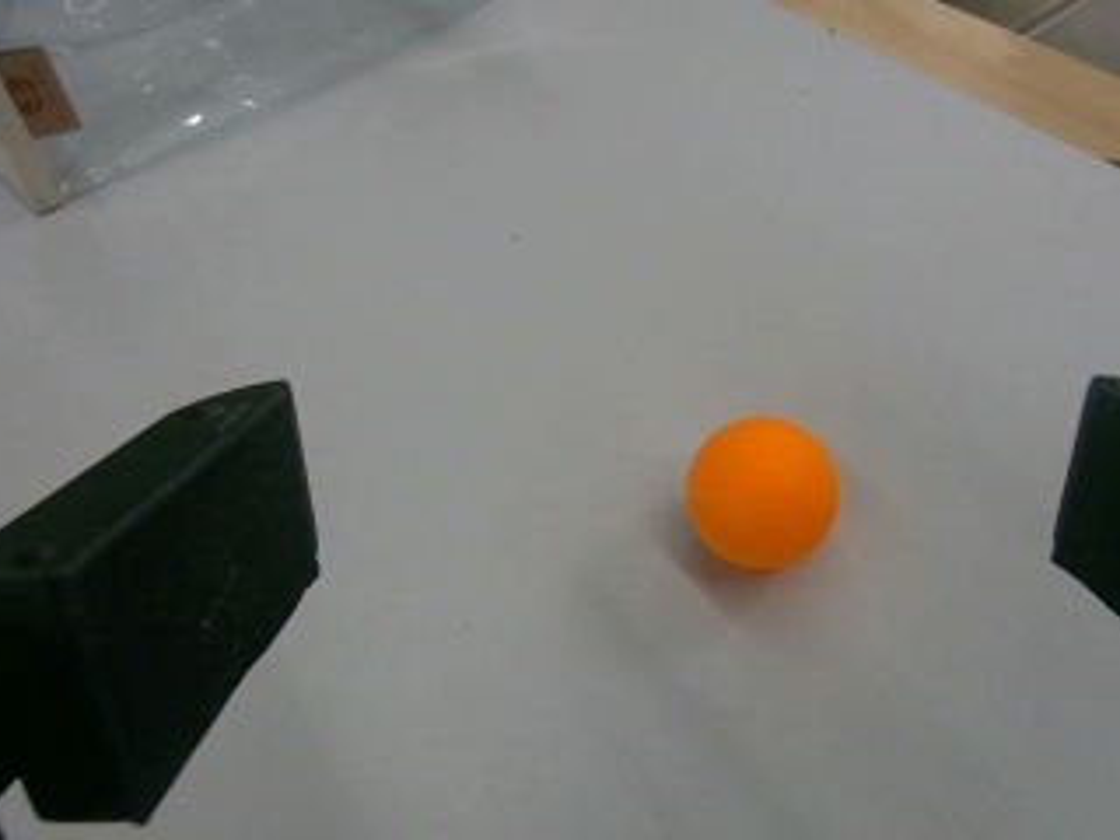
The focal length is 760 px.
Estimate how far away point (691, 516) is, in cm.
19.8
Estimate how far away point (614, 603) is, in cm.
20.5
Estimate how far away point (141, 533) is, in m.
0.06
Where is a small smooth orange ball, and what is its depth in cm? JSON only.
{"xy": [761, 477], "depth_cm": 18.6}
